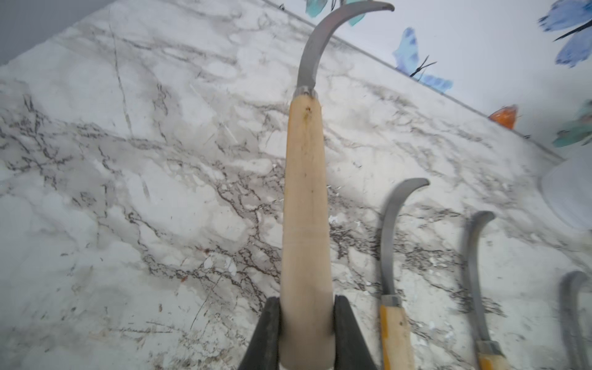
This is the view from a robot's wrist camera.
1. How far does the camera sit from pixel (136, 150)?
0.192 meters
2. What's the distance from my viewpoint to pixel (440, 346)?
0.187 meters
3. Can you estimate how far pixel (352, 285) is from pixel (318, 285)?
0.125 meters
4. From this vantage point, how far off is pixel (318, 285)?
0.082 meters
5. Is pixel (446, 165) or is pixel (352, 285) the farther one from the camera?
Pixel (446, 165)
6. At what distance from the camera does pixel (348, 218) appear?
0.218 meters
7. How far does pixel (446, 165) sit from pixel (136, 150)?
0.372 meters
